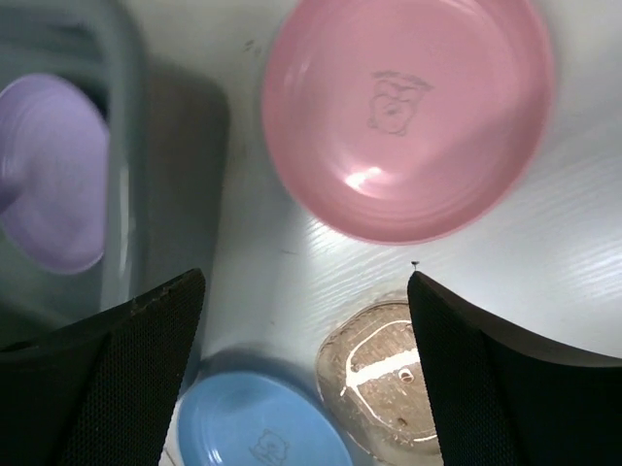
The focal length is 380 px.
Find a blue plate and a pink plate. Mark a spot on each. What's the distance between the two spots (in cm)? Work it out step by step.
Blue plate: at (240, 417), depth ≈ 39.4 cm
Pink plate: at (404, 107), depth ≈ 28.0 cm
Difference in the image plane ≈ 32.0 cm
Depth difference = 39.4 − 28.0 = 11.4 cm
Straight-line distance = √(difference in the image plane² + depth difference²) = √(32.0² + 11.4²) = 34.0 cm
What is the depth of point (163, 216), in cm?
25.9
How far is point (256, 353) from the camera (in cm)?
37.3
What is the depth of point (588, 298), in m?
0.265
